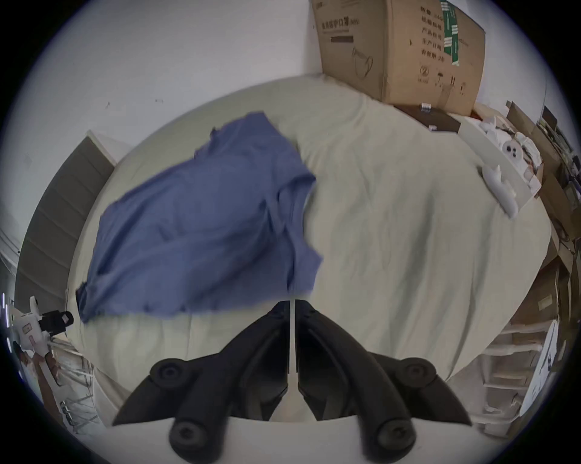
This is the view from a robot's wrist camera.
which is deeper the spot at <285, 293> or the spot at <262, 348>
It's the spot at <285, 293>.
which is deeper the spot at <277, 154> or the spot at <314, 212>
It's the spot at <277, 154>.
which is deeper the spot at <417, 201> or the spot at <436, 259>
It's the spot at <417, 201>.
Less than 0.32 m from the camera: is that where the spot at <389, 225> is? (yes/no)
yes
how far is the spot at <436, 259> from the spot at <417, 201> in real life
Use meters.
Best guess: 0.087 m.
